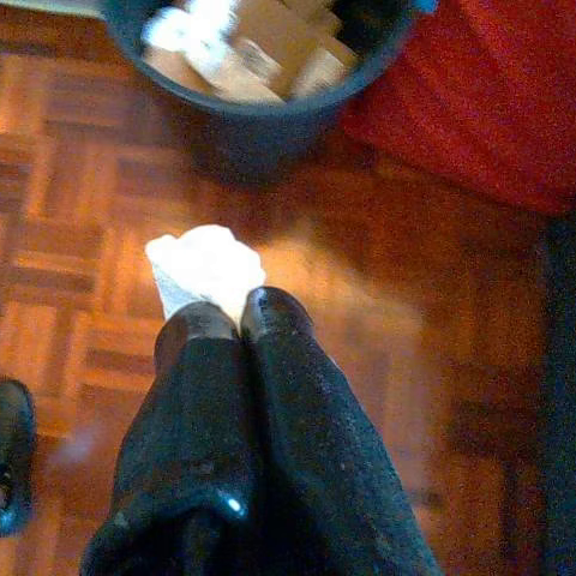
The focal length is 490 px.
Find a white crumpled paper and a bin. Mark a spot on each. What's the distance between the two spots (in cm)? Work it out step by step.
White crumpled paper: pixel (203, 263), depth ≈ 9.9 cm
Bin: pixel (253, 72), depth ≈ 57.1 cm
Offset across the image ≈ 24.6 cm
Depth offset = 57.1 - 9.9 = 47.2 cm
Straight-line distance = √(offset across the image² + depth offset²) = √(24.6² + 47.2²) = 53.2 cm
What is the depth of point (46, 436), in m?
0.665
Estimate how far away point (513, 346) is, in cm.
64.5
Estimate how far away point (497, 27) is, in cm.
40.2
